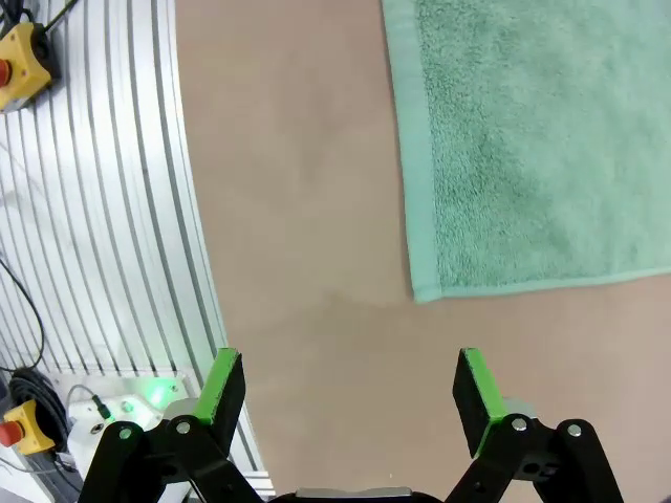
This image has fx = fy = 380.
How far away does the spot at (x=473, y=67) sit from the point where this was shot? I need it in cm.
Around 18.6 cm.
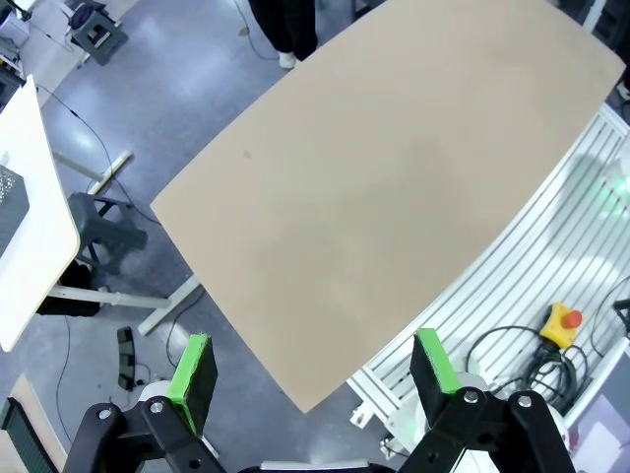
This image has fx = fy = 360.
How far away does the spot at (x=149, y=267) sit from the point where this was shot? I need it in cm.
Around 182.3 cm.
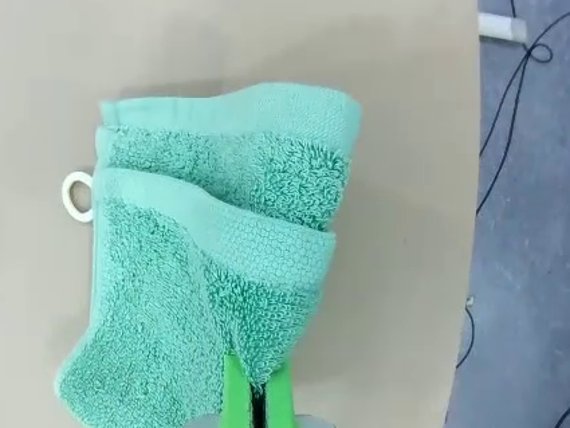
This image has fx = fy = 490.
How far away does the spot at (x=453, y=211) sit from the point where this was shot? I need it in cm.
Around 26.8 cm.
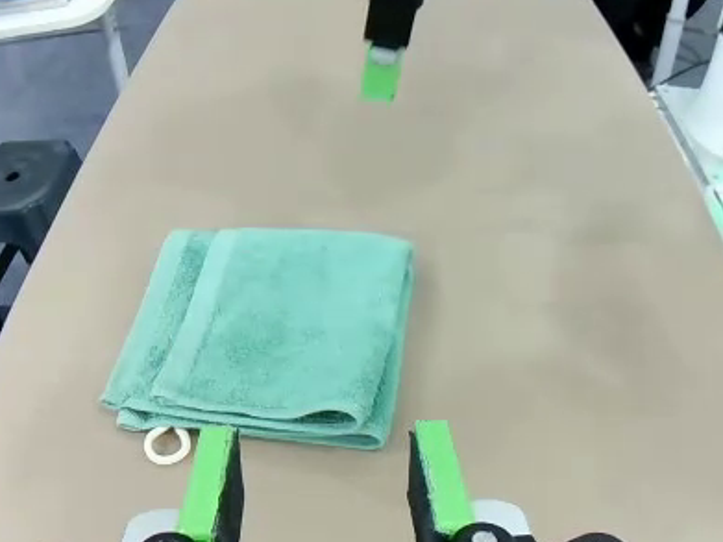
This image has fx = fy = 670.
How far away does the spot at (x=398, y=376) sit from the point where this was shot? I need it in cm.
Around 44.8 cm.
